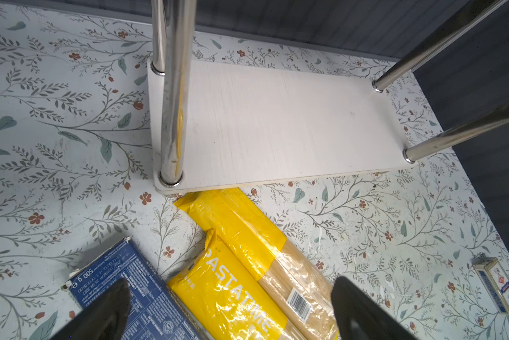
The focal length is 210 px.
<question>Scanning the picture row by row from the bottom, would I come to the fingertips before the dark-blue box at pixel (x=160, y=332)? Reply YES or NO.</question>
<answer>NO.</answer>
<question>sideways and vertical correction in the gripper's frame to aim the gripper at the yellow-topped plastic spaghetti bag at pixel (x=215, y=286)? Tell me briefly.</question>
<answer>Move 1.8 cm left and 15.7 cm down.</answer>
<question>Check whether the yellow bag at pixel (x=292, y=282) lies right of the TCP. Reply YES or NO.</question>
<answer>YES</answer>
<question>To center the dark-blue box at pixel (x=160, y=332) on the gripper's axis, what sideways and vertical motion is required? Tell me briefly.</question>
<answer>That's 7.7 cm left and 16.6 cm down.</answer>
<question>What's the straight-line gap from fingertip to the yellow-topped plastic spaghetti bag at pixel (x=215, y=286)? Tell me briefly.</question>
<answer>About 19.6 cm straight-line.</answer>
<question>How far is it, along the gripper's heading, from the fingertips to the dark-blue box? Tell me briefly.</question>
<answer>About 7.0 cm along the axis.</answer>
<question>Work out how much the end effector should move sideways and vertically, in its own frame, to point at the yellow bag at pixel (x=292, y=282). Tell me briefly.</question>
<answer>The gripper should go 9.3 cm right and 18.2 cm down.</answer>
